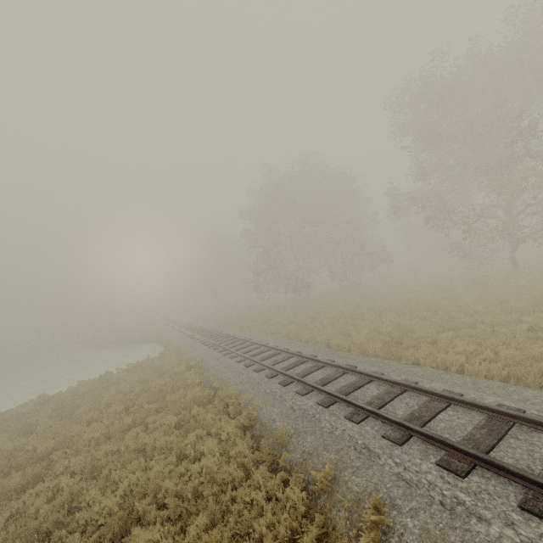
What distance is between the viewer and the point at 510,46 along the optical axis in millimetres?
16750

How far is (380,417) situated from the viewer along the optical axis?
666 centimetres

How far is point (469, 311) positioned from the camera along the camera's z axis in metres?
14.5

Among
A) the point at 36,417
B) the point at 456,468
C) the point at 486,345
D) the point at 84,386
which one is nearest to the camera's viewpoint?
the point at 456,468

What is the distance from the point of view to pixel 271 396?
9836 millimetres

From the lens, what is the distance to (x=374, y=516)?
13.9 ft

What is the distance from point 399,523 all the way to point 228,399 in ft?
23.2

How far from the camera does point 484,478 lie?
4.53 meters

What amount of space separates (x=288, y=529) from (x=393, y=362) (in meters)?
6.92

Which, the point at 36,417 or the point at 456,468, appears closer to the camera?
the point at 456,468

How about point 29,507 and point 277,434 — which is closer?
point 277,434

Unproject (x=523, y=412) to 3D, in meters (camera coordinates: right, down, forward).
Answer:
(5.28, 2.97, 5.70)

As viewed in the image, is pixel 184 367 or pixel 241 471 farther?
pixel 184 367

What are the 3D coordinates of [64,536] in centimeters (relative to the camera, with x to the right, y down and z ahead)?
(-460, 590, 604)

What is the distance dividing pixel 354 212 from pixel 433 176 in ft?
45.8

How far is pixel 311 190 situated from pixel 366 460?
30.8m

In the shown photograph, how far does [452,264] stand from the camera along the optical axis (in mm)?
32594

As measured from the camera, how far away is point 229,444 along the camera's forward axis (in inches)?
305

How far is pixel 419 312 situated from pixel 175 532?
15060 mm

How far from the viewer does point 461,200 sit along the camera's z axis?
21344 millimetres

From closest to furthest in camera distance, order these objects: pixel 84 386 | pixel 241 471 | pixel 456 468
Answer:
1. pixel 456 468
2. pixel 241 471
3. pixel 84 386

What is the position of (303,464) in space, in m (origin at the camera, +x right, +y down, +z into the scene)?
(0.73, 4.45, 6.26)
